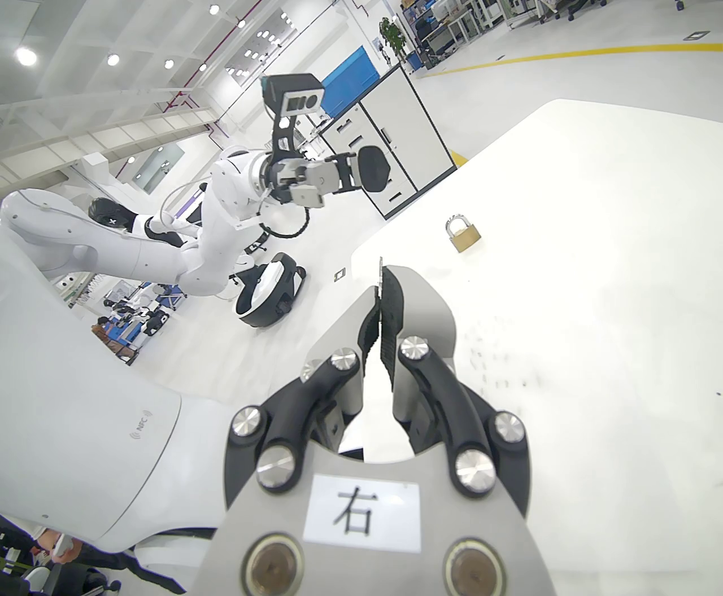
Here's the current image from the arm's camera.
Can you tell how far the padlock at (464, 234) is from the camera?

Approximately 1.5 feet

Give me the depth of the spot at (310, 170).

Approximately 1.1 feet

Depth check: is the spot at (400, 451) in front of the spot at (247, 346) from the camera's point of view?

Yes

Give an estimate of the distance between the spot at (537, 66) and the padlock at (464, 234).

Approximately 11.3 feet

